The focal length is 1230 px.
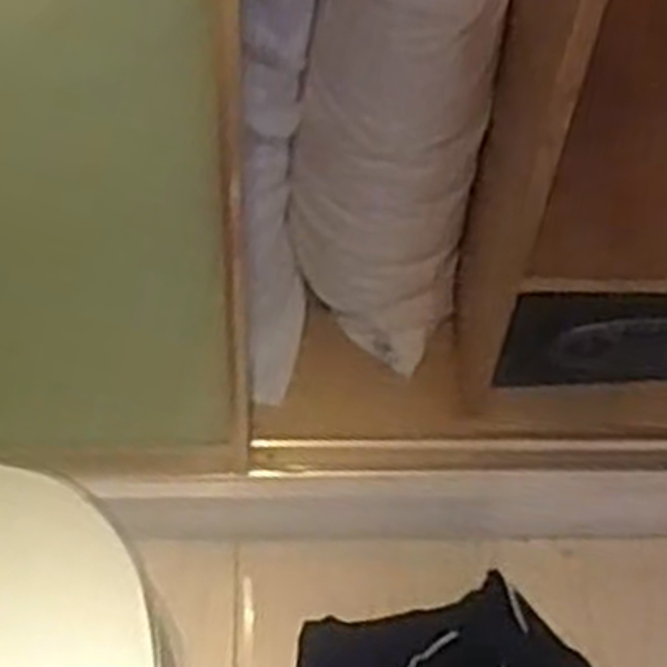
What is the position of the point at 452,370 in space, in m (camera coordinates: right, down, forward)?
(0.154, 0.047, 1.598)

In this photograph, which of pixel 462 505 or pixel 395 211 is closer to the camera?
pixel 395 211

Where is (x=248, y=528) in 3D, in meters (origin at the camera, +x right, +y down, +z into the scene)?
(-0.102, 0.234, 1.504)

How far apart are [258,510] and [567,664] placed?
1.312 feet

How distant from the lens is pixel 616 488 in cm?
154.1

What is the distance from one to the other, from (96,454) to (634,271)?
2.225 feet

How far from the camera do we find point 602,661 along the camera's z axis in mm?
1503

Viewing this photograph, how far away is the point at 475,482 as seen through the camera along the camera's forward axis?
60.51 inches

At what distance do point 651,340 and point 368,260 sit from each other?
35.8 centimetres

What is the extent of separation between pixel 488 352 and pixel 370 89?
34.9 cm

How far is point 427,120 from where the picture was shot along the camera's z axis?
1222mm

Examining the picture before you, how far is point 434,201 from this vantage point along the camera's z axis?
1.378 meters

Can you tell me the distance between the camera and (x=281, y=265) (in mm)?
1519

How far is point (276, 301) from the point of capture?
153.7 cm

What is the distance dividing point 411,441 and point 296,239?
287mm

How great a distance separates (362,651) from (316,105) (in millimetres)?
649

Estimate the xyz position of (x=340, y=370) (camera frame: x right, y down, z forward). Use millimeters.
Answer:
(9, 46, 1564)

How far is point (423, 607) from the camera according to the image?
1530 millimetres

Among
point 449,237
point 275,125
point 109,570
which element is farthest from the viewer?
point 449,237

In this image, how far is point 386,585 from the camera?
1526 millimetres

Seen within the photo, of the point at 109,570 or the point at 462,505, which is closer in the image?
the point at 109,570

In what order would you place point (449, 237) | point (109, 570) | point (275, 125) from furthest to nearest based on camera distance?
point (449, 237) > point (275, 125) > point (109, 570)

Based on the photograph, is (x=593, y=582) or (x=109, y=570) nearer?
(x=109, y=570)
